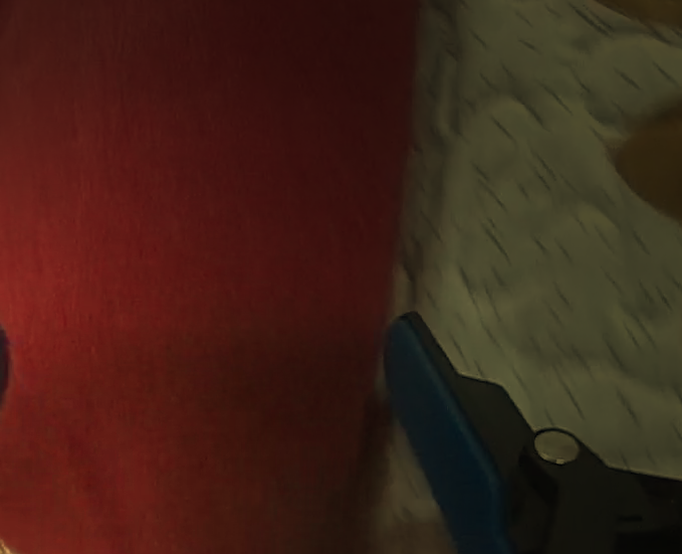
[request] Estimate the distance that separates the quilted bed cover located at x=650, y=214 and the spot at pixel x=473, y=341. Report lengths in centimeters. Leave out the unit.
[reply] 4.0
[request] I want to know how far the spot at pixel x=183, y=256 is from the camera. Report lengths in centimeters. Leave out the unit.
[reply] 11.1
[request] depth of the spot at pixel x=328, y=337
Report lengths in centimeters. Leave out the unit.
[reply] 11.6
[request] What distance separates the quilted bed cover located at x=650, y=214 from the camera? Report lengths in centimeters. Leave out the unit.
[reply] 9.7
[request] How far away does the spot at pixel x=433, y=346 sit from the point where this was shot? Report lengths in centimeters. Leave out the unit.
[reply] 10.7
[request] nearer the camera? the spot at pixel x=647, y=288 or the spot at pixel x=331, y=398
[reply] spot at pixel x=647, y=288
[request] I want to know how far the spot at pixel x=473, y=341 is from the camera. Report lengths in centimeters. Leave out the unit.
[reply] 11.4
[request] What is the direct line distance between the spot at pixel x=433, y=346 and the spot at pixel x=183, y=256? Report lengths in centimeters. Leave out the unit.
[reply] 4.8
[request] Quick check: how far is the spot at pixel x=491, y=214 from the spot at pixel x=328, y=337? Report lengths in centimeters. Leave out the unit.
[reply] 3.8
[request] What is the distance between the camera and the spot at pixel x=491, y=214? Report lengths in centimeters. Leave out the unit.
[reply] 11.4
